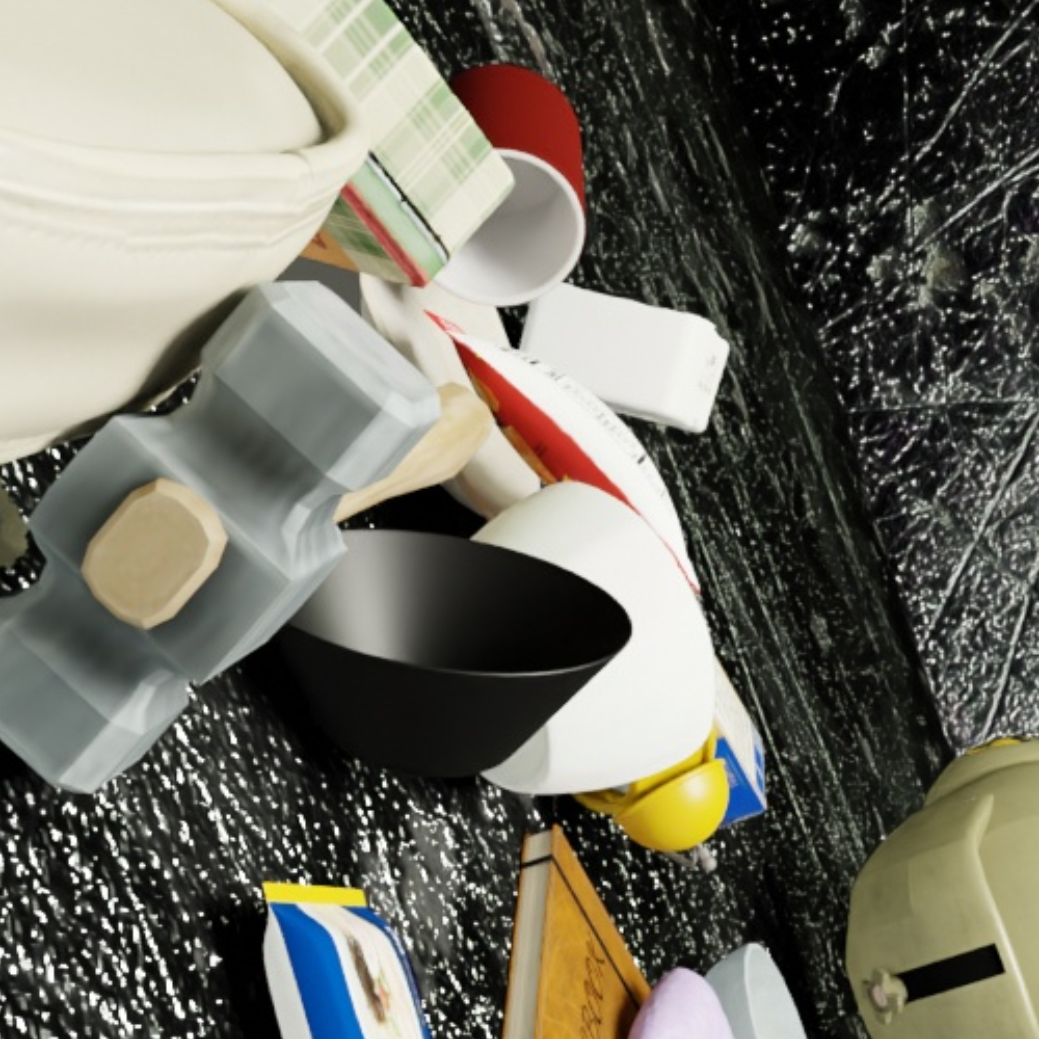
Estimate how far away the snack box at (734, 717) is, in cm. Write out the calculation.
Opposite edges: (655, 481), (622, 822)
Actual size ≈ 17.1 cm
Apparent size = √((655 - 622)² + (822 - 481)²) = 343 px
Focal length ≈ 1910 px
Depth = focal length · actual size / apparent size = 1910 · 17.1 / 343 = 95.2 cm
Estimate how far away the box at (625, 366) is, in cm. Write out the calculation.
Opposite edges: (522, 327), (723, 382)
Actual size ≈ 11.1 cm
Apparent size = √((723 - 522)² + (382 - 327)²) = 208 px
Depth = focal length · actual size / apparent size = 1910 · 11.1 / 208 = 101.9 cm
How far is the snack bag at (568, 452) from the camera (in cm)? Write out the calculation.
Opposite edges: (434, 316), (699, 590)
Actual size ≈ 15.2 cm
Apparent size = √((699 - 434)² + (590 - 316)²) = 381 px
Depth = focal length · actual size / apparent size = 1910 · 15.2 / 381 = 76.2 cm
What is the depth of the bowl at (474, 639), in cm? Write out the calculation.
Opposite edges: (272, 641), (629, 639)
Actual size ≈ 11.4 cm
Apparent size = √((629 - 272)² + (641 - 639)²) = 357 px
Depth = focal length · actual size / apparent size = 1910 · 11.4 / 357 = 61.0 cm
